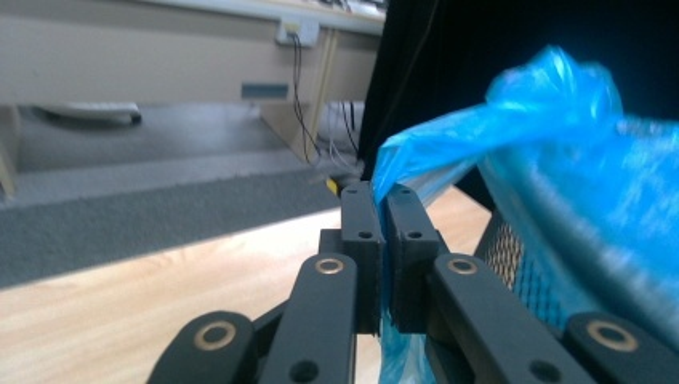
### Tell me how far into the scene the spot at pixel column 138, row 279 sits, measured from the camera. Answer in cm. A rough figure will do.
The distance between the lens and the spot at pixel column 138, row 279 is 34 cm.

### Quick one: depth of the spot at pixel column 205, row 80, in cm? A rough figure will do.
The spot at pixel column 205, row 80 is at a depth of 130 cm.

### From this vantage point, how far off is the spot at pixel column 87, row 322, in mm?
The camera is separated from the spot at pixel column 87, row 322 by 293 mm.

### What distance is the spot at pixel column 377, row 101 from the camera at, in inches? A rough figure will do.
The spot at pixel column 377, row 101 lies at roughly 58 in from the camera.

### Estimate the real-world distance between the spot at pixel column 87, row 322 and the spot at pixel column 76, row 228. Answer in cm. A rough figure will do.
distance from the spot at pixel column 87, row 322 to the spot at pixel column 76, row 228 is roughly 103 cm

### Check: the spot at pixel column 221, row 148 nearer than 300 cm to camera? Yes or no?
yes

